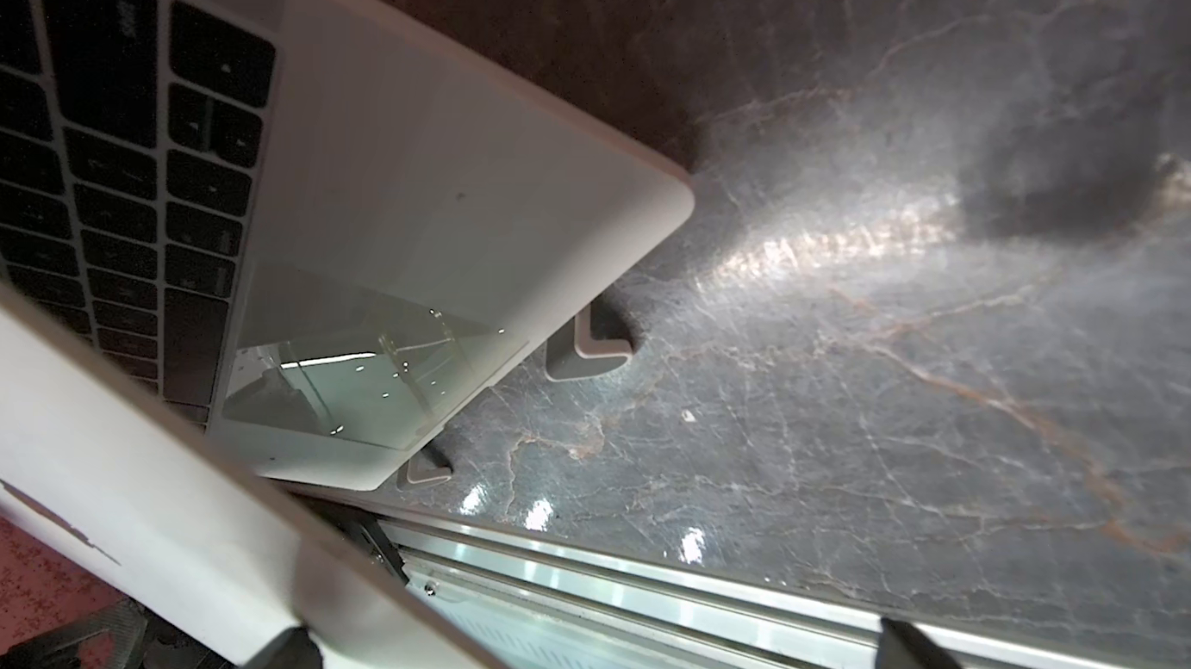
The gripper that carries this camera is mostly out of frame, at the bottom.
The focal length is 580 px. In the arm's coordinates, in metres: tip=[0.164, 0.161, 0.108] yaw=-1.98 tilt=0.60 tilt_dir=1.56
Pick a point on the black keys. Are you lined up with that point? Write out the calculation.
Black keys: at (32, 97)
Going straight down, the gripper lands at: (592, 662)
Gap right in the picture ≈ -0.136 m
Gap up in the picture ≈ 0.059 m
Picture right, in the arm's axes = (cos(yaw), sin(yaw)) = (cos(-1.98), sin(-1.98)) = (-0.398, -0.917)
Picture up, in the arm's axes = (-sin(yaw), cos(yaw)) = (0.917, -0.398)
Move = gap right × picture right + gap up × picture up = -0.136 × (-0.398, -0.917) + 0.059 × (0.917, -0.398) = (0.108, 0.101) m
New position = tip + move = (0.164, 0.161) + (0.108, 0.101) = (0.272, 0.262) m
Length of the move = √(0.108² + 0.101²) = 0.148 m
Lined up (within 0.02 m)? 0.148 ≥ 0.02, so no
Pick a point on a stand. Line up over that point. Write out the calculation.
Stand: at (590, 346)
Going straight down, the gripper lands at: (592, 662)
Gap right in the picture ≈ -0.053 m
Gap up in the picture ≈ -0.021 m (measured parallel to the ground, though from here the point appears above the landing spot)
Picture right, in the arm's axes = (cos(yaw), sin(yaw)) = (cos(-1.98), sin(-1.98)) = (-0.398, -0.917)
Picture up, in the arm's axes = (-sin(yaw), cos(yaw)) = (0.917, -0.398)
Move = gap right × picture right + gap up × picture up = -0.053 × (-0.398, -0.917) + (-0.021) × (0.917, -0.398) = (0.002, 0.057) m
New position = tip + move = (0.164, 0.161) + (0.002, 0.057) = (0.166, 0.218) m
Length of the move = √(0.002² + 0.057²) = 0.057 m
Already lined up (within 0.02 m)? 0.057 ≥ 0.02, so no
